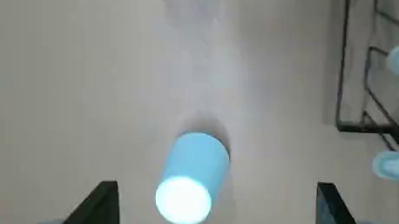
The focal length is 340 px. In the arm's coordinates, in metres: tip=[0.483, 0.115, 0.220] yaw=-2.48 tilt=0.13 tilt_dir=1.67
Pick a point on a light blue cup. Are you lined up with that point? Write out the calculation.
Light blue cup: at (190, 180)
Spot straight below the gripper: (247, 76)
Gap right in the image ≈ -0.050 m
Gap up in the image ≈ -0.083 m
Image right, in the arm's axes = (cos(yaw), sin(yaw)) = (cos(-2.48), sin(-2.48)) = (-0.789, -0.614)
Image up, in the arm's axes = (-sin(yaw), cos(yaw)) = (0.614, -0.789)
Move = gap right × image right + gap up × image up = -0.050 × (-0.789, -0.614) + (-0.083) × (0.614, -0.789) = (-0.012, 0.096) m
Target = tip + move = (0.483, 0.115) + (-0.012, 0.096) = (0.471, 0.211) m
Distance to move = √((-0.012)² + 0.096²) = 0.097 m
Lined up (within 0.02 m)? 0.097 ≥ 0.02, so no
